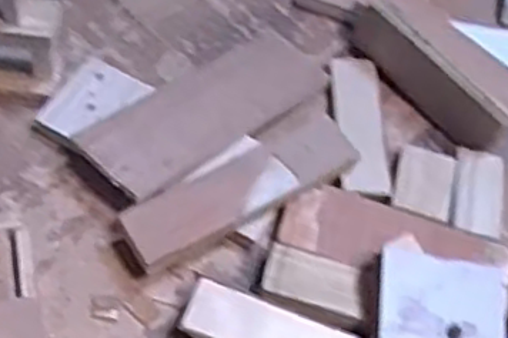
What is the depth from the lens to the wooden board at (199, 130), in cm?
64.2
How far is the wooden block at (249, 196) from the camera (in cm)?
59.3
